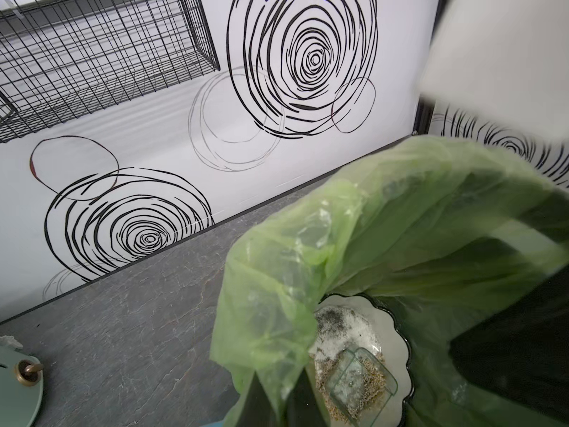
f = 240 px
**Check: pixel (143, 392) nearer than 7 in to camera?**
No

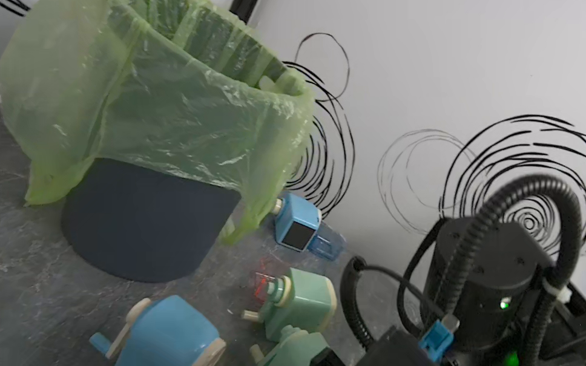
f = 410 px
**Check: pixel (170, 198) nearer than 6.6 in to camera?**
No

